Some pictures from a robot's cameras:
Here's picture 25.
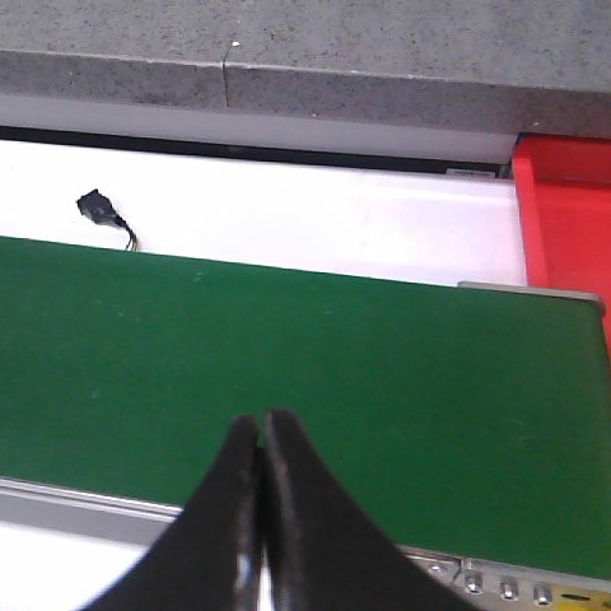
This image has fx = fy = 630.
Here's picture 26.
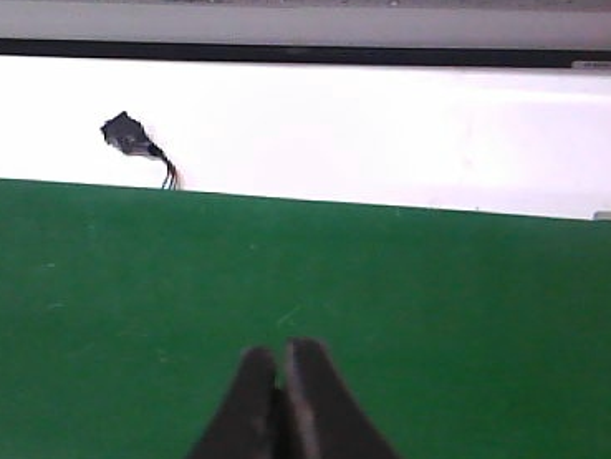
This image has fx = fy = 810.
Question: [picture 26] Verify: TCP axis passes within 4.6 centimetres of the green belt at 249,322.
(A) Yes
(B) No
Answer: (B)

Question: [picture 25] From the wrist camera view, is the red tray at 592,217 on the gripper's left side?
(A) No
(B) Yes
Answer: (A)

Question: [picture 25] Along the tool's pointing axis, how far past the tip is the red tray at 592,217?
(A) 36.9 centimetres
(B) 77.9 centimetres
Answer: (A)

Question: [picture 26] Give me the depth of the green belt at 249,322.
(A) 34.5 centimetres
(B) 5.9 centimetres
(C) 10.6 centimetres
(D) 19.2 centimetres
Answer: (A)

